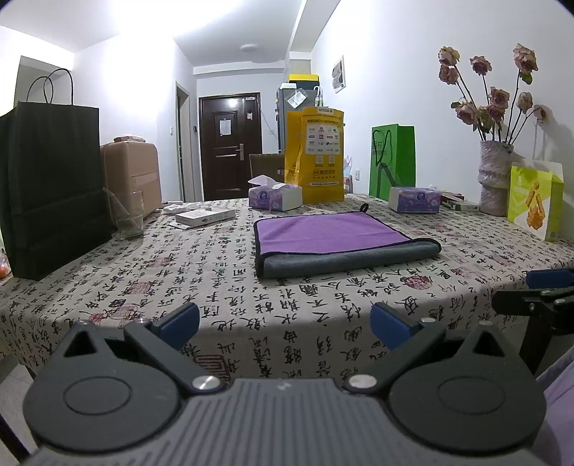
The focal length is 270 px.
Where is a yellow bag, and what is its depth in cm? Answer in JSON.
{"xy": [314, 146], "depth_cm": 77.8}
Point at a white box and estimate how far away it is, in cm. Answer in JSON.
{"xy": [198, 217], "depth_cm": 61.7}
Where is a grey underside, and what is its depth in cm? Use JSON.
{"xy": [280, 266], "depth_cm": 34.8}
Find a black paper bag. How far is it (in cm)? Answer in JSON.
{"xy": [62, 225], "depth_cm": 38.4}
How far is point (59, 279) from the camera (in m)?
0.331
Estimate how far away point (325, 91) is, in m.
2.884
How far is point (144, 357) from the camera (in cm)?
7.0
